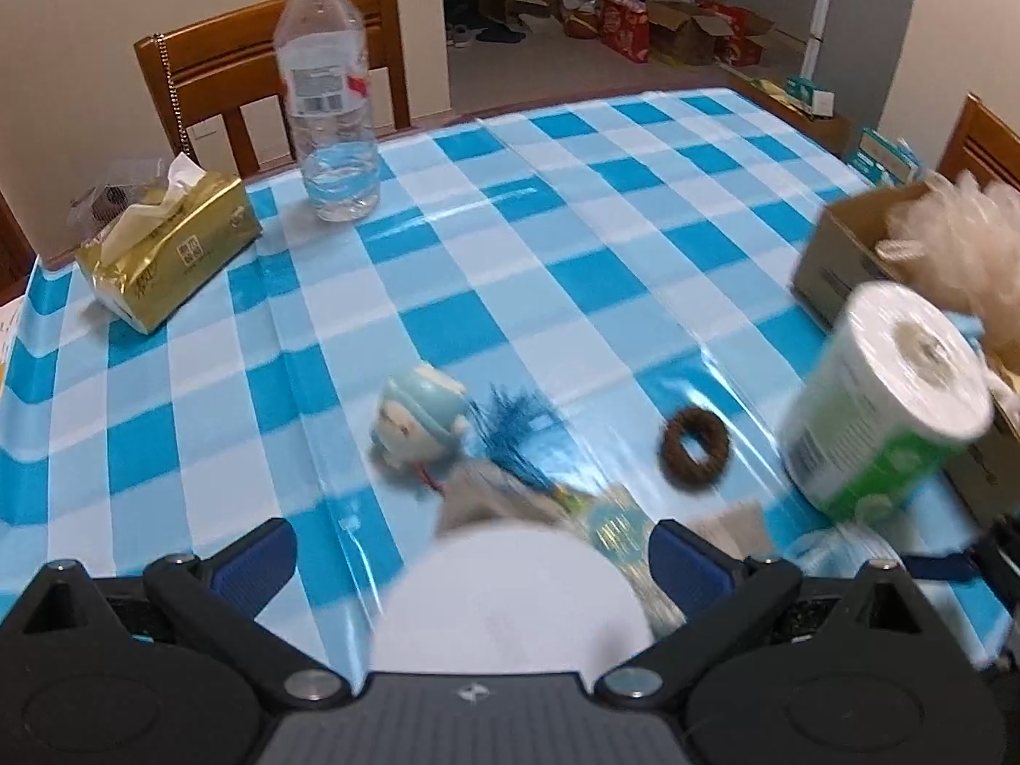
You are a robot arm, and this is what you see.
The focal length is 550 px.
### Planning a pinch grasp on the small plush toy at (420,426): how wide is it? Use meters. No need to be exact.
0.05 m, roughly.

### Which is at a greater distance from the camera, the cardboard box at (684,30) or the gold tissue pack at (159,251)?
The cardboard box.

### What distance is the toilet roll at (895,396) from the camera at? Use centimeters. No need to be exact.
About 19 cm.

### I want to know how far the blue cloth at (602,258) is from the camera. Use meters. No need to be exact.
About 0.39 m.

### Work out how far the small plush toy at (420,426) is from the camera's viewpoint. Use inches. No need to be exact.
Estimated at 10 in.

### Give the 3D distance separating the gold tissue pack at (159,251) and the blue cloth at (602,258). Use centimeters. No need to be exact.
My estimate is 33 cm.

